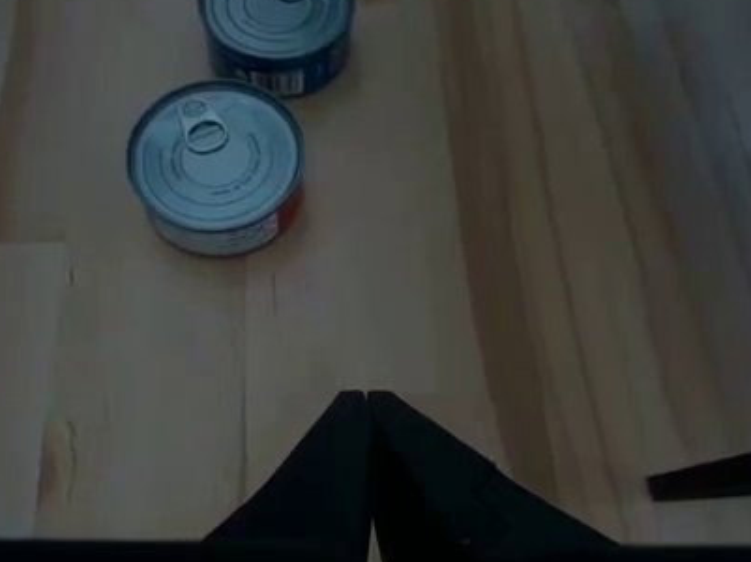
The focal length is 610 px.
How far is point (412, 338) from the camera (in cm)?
29.6
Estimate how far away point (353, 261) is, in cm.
31.0
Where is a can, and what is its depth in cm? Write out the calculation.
Location: (278, 15)
Edge pixels: (208, 34), (349, 34)
Apparent size = 349 − 208 = 141 px
Physical size ≈ 7.5 cm
Depth = focal length × physical size / apparent size = 610 × 7.5 / 141 = 32.4 cm
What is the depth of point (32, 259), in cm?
30.7
